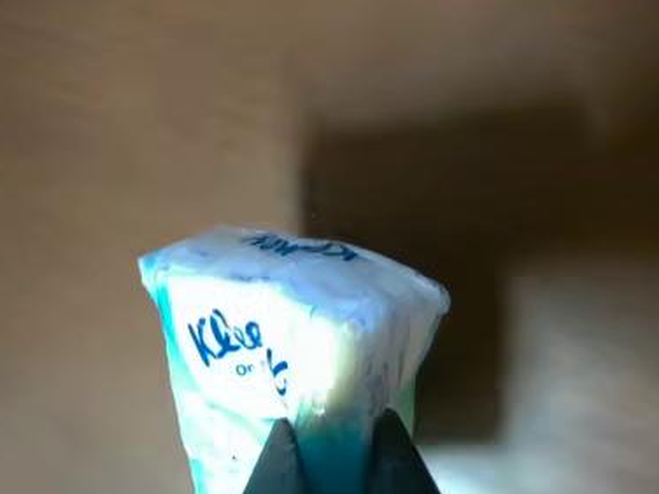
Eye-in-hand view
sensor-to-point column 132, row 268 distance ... 15.8cm
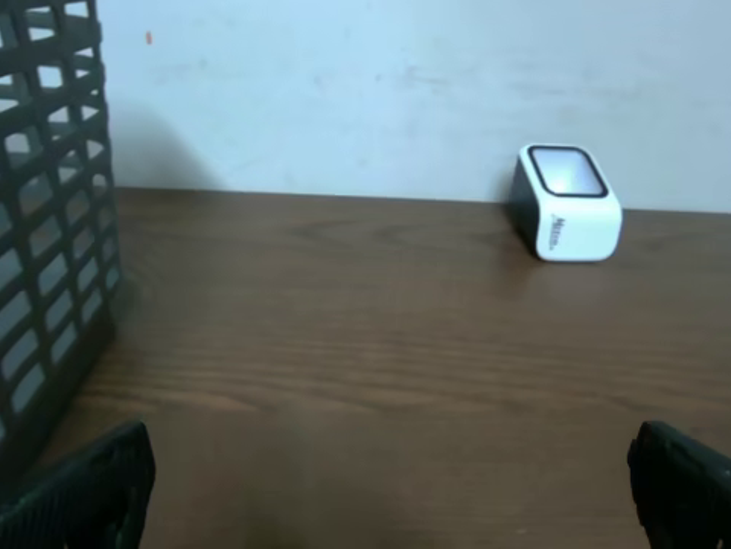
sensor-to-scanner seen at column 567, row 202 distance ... 48.5cm
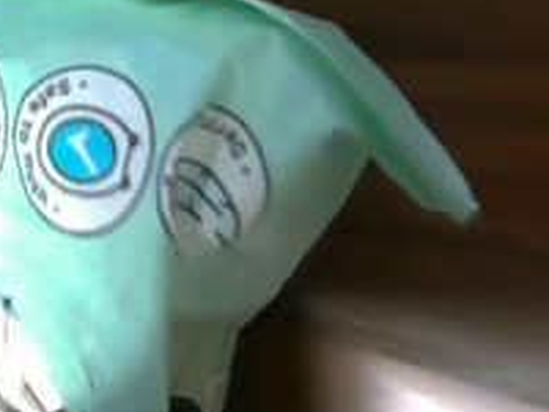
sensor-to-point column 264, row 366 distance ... 11.6cm
